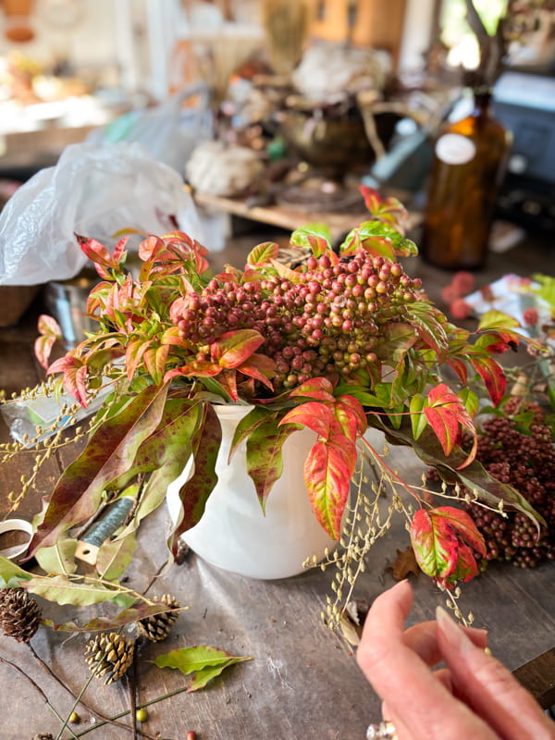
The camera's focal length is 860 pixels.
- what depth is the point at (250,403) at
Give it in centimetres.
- 55.7 cm
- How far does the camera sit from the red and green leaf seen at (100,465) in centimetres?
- 53.7 cm
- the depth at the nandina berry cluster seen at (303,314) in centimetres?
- 53.6 cm
